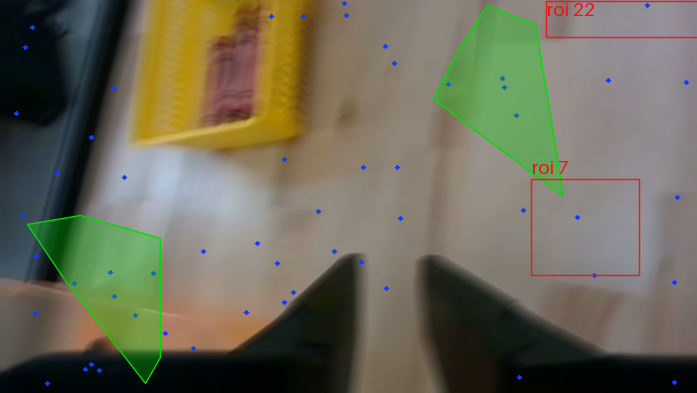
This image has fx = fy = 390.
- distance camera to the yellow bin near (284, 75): 24.9 centimetres
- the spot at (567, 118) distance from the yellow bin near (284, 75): 16.6 centimetres
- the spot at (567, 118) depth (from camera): 19.6 centimetres
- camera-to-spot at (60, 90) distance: 205.0 centimetres
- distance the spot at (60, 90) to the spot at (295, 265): 240.0 centimetres
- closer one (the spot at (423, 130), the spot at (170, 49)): the spot at (423, 130)
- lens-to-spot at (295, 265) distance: 25.4 centimetres
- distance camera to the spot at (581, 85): 19.7 centimetres
